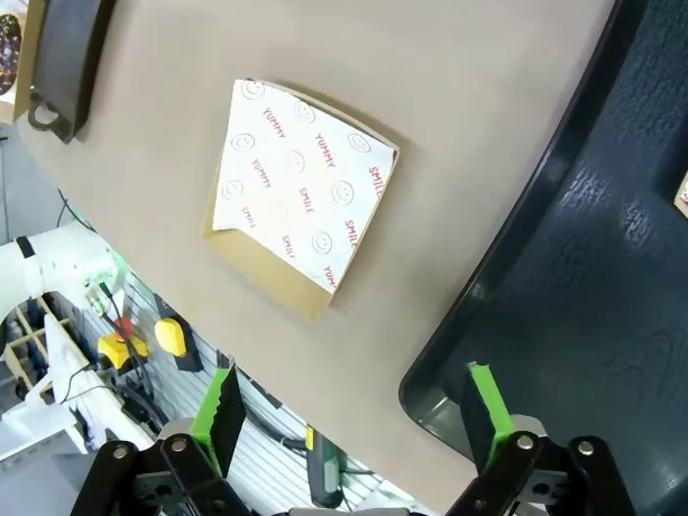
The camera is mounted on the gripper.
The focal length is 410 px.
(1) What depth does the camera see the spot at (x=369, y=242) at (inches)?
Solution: 11.6 in
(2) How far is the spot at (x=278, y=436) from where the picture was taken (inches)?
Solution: 24.7 in
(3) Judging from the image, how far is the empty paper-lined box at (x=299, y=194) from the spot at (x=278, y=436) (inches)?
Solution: 18.7 in
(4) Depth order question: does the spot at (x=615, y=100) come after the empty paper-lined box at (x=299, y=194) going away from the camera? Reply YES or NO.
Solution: NO
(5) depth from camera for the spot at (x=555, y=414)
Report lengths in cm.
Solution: 25.2 cm
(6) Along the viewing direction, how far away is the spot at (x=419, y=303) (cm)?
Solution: 28.9 cm
